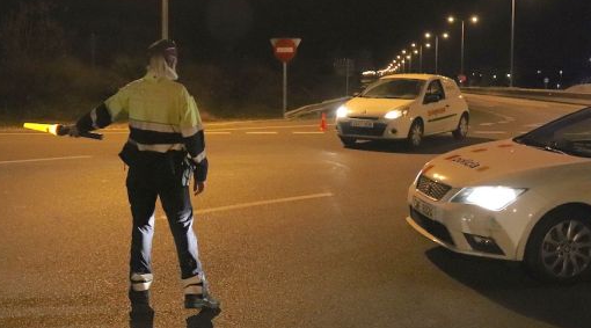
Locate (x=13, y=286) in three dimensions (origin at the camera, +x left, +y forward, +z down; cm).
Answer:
(220, 602, 96)

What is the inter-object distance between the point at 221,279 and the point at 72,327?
1477 mm

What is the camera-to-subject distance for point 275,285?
6.15 metres

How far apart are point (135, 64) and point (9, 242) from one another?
105 feet

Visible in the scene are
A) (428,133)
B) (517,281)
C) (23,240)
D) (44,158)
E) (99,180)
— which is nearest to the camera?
(517,281)

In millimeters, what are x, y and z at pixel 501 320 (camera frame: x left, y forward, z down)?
(-1422, 5427, 1082)

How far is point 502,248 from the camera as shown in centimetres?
614

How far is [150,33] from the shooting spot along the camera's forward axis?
2175 inches

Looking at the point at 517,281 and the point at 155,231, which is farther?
the point at 155,231

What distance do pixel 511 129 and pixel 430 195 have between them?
1544cm

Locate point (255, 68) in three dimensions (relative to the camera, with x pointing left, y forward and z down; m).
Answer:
(2.50, 48.74, -5.94)

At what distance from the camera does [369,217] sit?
8.88m

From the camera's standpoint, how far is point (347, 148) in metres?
16.0

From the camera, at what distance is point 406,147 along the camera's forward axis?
638 inches

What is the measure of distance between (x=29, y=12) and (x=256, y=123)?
626 inches

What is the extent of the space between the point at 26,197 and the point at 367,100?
847 centimetres

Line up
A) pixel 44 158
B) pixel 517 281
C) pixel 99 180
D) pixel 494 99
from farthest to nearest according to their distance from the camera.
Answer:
pixel 494 99 > pixel 44 158 > pixel 99 180 > pixel 517 281

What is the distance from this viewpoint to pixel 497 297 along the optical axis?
19.6 ft

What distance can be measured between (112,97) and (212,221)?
11.1ft

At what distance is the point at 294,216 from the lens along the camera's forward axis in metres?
8.88

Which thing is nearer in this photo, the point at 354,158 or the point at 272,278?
the point at 272,278

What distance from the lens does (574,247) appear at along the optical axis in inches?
247
